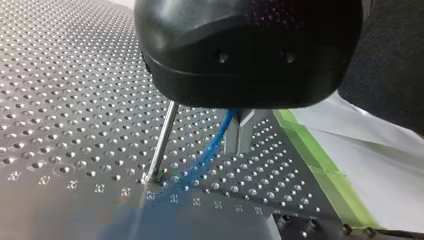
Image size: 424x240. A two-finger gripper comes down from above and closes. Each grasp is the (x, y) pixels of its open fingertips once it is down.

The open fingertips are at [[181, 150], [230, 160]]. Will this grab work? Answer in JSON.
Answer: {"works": true}

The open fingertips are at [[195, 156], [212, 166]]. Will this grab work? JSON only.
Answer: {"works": true}

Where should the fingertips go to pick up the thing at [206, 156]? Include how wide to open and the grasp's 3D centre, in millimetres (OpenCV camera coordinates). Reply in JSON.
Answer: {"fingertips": [[193, 152], [217, 166]], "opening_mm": 30, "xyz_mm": [-10, 31, 312]}

